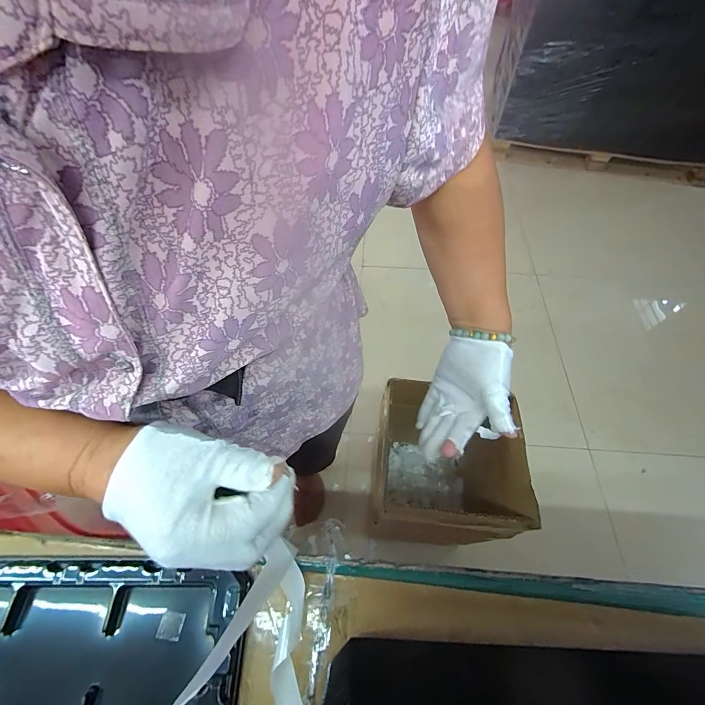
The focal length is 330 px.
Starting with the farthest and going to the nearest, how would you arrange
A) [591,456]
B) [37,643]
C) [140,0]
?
[591,456], [37,643], [140,0]

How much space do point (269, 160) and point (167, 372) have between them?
0.129 m

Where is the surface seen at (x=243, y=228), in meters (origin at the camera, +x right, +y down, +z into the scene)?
(-0.052, -0.059, 0.158)

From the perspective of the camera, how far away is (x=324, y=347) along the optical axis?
348mm

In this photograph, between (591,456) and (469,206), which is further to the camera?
(591,456)

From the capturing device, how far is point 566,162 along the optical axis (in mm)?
1802

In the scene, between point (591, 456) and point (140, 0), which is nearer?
point (140, 0)

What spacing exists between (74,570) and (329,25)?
0.416 metres

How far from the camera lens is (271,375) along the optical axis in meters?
0.280

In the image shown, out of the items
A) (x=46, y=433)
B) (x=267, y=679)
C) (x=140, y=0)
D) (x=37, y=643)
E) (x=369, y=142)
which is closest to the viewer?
(x=140, y=0)

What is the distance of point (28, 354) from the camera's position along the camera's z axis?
0.517 feet

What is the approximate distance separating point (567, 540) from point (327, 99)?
126.7 cm

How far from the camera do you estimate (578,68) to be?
59.02 inches

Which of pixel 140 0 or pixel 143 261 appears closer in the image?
pixel 140 0

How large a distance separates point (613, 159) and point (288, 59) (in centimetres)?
237.7

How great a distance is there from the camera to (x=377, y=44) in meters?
0.147

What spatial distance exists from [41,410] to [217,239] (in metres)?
0.166

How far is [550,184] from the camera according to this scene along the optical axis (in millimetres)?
1857

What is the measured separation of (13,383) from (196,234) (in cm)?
15.3

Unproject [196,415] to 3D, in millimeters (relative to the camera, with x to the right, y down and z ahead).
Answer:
(-126, 51, 266)

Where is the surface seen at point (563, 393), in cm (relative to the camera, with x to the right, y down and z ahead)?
(76.2, 14.9, 119.0)

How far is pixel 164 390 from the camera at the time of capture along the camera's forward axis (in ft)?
0.644

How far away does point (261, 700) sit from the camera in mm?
258
